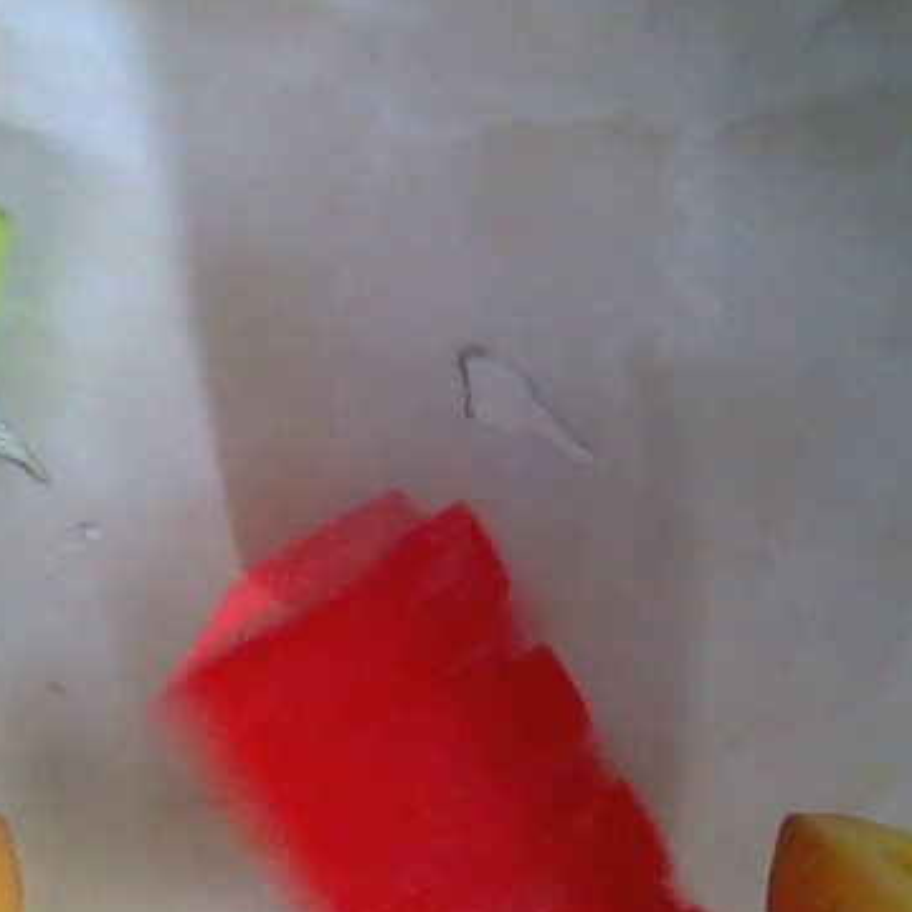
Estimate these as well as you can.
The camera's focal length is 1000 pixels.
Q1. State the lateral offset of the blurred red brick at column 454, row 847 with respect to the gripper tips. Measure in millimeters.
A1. right: 4

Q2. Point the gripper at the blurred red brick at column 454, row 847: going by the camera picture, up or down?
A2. up

